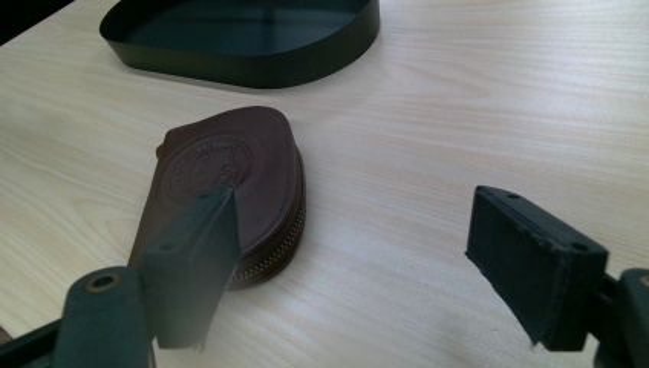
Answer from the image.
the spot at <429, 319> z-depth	0.137 m
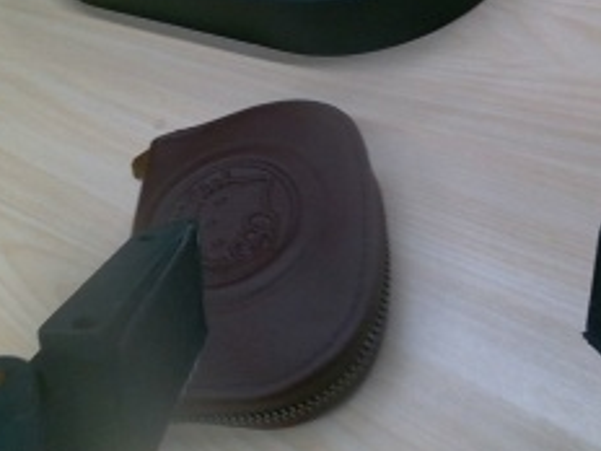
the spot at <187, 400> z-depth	0.154 m
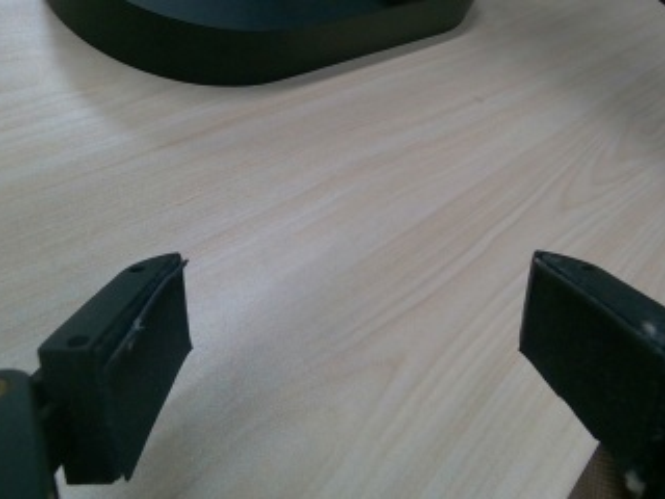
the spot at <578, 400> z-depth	0.083 m
